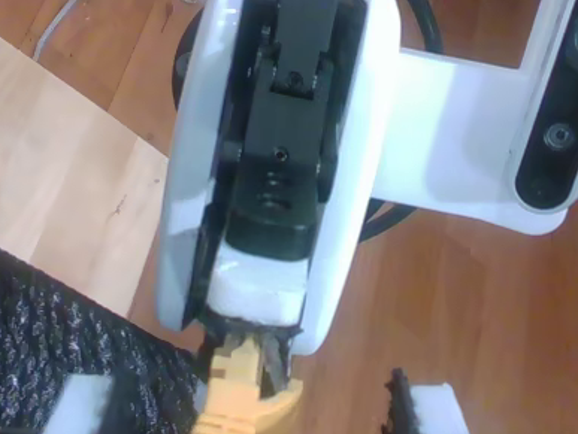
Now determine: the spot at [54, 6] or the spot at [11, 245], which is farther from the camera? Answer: spot at [54, 6]
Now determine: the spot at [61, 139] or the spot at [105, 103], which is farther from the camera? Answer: spot at [105, 103]
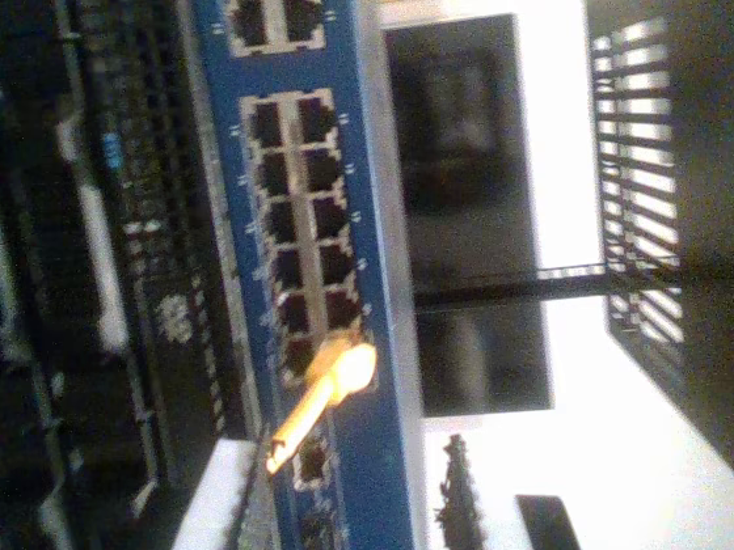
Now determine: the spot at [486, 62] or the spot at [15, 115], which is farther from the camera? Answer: spot at [486, 62]
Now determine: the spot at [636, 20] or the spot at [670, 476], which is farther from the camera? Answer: spot at [670, 476]
